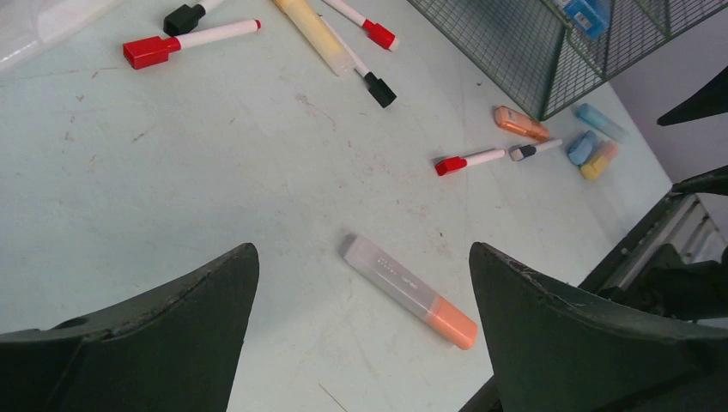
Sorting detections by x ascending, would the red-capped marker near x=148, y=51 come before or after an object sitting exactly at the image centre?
before
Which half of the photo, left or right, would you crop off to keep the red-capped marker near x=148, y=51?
right
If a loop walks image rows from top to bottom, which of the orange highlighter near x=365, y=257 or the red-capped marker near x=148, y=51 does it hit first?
the red-capped marker
